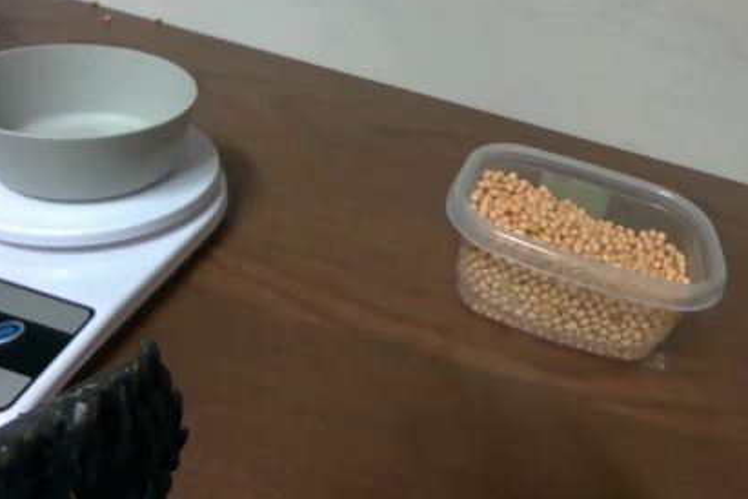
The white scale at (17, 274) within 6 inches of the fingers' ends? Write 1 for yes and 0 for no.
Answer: 0
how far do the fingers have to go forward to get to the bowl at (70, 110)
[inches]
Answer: 10.9 inches.
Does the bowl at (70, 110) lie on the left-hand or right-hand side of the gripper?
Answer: Left.
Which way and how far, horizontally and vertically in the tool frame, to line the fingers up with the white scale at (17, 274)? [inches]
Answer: 8.3 inches left, then 3.3 inches down.
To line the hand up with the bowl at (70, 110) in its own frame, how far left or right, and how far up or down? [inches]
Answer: 9.5 inches left, then 1.4 inches down.
